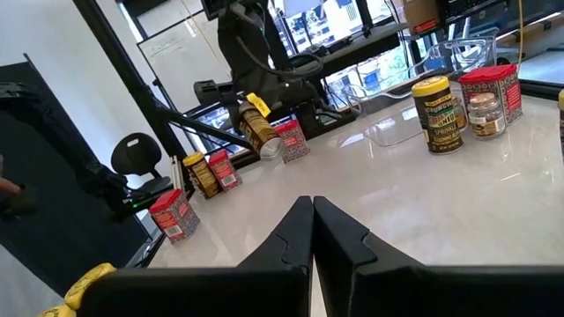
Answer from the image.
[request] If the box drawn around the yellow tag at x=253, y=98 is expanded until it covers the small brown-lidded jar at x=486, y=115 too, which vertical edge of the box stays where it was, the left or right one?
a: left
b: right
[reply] a
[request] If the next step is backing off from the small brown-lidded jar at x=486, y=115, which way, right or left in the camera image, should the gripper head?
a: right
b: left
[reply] b
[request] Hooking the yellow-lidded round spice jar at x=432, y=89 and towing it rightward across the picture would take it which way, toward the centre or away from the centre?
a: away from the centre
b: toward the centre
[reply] a
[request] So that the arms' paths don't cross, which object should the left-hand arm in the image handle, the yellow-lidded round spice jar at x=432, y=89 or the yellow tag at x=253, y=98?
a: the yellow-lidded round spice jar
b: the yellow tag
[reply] b
